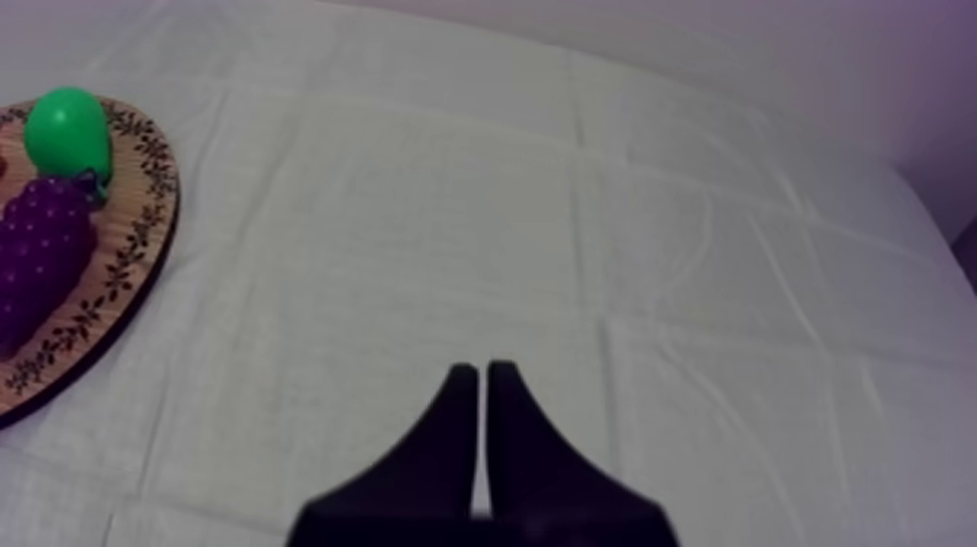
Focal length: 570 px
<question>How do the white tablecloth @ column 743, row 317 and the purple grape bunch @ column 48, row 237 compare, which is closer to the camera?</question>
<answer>The closer one is the purple grape bunch.</answer>
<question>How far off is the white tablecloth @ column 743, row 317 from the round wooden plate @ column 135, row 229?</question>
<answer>Somewhere around 16.7 in.</answer>
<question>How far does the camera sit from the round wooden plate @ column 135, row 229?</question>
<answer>I'd estimate 12.0 in.</answer>
